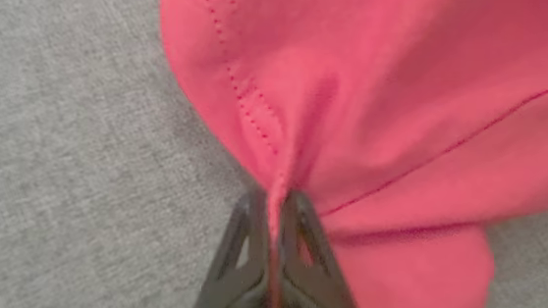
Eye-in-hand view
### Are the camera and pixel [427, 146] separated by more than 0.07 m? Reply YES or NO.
YES.

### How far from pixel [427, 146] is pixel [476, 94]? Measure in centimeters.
1.8 cm.

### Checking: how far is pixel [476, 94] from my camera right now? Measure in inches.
4.4 in.

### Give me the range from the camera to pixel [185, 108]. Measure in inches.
4.8 in.

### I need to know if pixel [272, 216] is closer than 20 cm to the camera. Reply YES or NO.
YES.

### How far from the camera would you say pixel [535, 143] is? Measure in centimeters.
11.0 cm.

